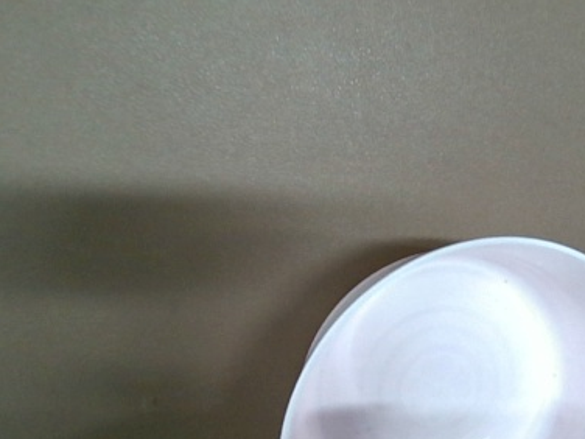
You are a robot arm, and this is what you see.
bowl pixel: x=478, y=355
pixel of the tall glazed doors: Not in the image.
